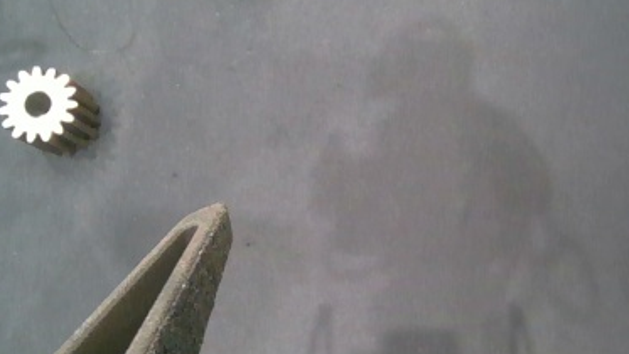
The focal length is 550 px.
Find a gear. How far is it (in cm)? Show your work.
Location: (49, 108)
Endpoints: (34, 146), (66, 75)
Size in pixels = √((66 − 34)² + (146 − 75)²) = 78 px
Physical size ≈ 4.2 cm
Depth = focal length × physical size ÷ size in pixels = 550 × 4.2 ÷ 78 = 29.6 cm
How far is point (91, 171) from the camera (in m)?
0.312
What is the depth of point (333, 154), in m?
0.312
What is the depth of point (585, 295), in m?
0.302
